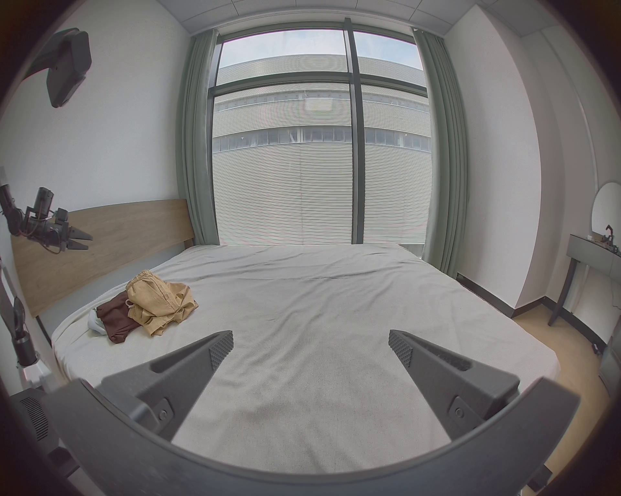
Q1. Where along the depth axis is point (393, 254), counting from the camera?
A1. 116.4 cm or so.

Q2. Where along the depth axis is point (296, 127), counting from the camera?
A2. 135.5 cm or so.

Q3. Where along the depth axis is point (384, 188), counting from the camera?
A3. 140.3 cm or so.

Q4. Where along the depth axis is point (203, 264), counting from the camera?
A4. 102.1 cm or so.

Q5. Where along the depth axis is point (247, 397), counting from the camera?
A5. 27.4 cm or so.

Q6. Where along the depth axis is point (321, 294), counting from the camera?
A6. 68.7 cm or so.

